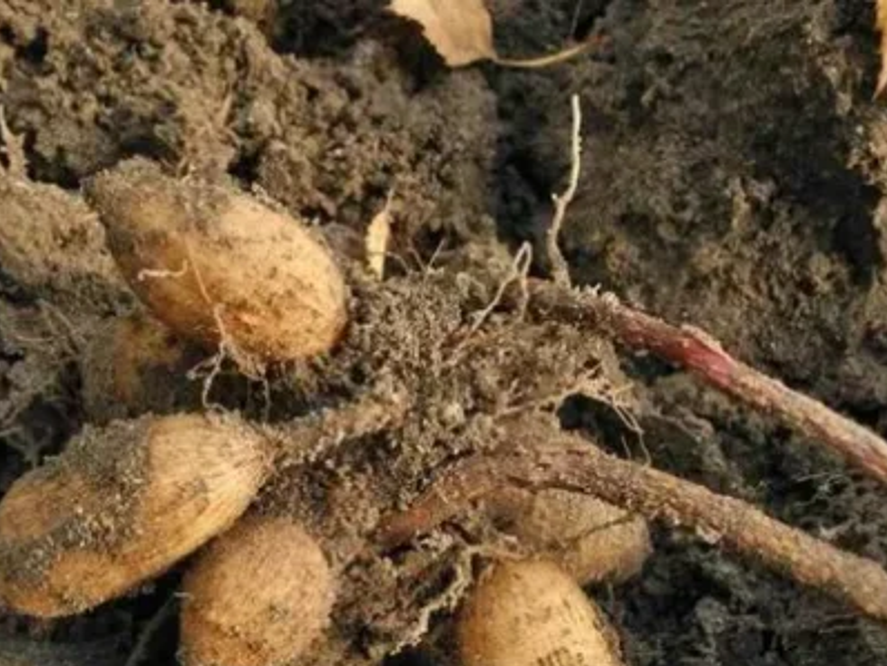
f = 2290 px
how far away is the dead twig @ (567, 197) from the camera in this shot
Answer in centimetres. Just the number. 41.0
